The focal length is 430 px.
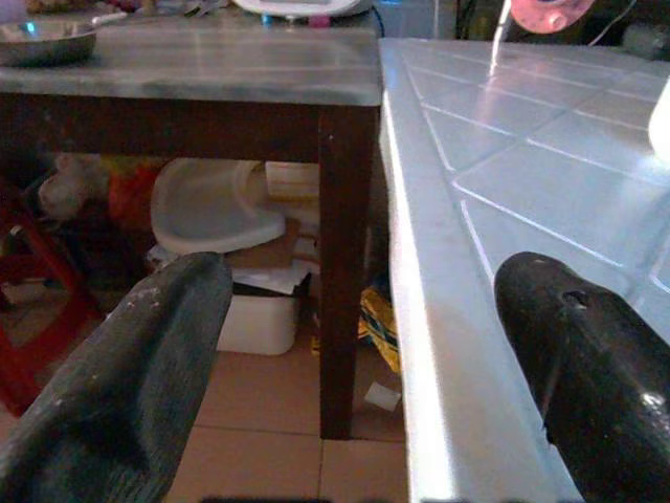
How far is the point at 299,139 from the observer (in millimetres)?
470

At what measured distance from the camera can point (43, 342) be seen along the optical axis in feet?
2.98

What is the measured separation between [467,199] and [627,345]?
16.8 cm

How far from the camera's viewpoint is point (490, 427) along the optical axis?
0.372 feet

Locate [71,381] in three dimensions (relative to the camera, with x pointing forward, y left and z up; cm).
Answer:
(5.9, 3.8, -1.8)

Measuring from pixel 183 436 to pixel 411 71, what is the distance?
41.4 cm

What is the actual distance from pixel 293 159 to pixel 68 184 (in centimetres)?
76.7

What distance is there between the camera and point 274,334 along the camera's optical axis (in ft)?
3.18

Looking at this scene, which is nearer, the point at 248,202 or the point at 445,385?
the point at 445,385

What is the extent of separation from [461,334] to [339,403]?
0.68 meters

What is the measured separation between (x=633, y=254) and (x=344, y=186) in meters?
0.33

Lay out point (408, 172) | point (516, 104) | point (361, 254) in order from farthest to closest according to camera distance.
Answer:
point (361, 254) > point (516, 104) > point (408, 172)

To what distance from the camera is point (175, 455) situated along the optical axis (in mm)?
73

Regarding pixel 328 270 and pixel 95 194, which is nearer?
pixel 328 270

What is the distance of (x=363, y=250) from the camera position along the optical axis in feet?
1.80

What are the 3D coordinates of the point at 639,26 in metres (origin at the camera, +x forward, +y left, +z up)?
(0.588, -0.419, 0.317)

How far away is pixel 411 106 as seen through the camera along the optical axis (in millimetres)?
340

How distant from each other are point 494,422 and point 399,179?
0.499 feet

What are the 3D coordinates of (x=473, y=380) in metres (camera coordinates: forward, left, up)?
(0.126, -0.040, -0.038)

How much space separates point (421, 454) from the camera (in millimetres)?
117

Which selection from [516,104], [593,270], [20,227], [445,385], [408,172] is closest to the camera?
[445,385]

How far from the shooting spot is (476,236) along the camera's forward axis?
7.82 inches

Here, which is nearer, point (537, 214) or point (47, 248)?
point (537, 214)
